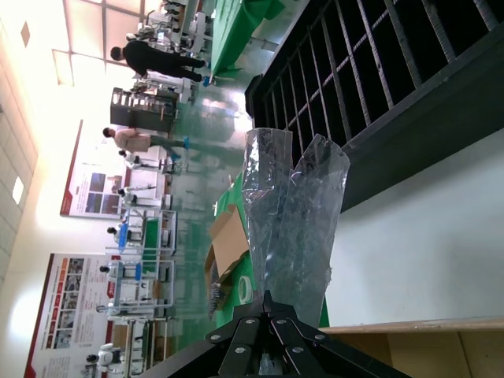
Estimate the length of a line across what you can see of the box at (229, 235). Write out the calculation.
True size: about 31.1 cm
Edges: (222, 282), (234, 204)
Size in the image = sqrt((234 - 222)^2 + (282 - 204)^2) = 79 px
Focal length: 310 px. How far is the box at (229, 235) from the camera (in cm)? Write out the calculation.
Depth = focal length * true size / size in the image = 310 * 31.1 / 79 = 122.0 cm
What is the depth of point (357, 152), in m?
0.398
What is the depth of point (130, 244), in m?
6.446
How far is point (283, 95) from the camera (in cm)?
64.8
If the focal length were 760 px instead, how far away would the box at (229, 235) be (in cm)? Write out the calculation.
Depth = focal length * true size / size in the image = 760 * 31.1 / 79 = 299.2 cm
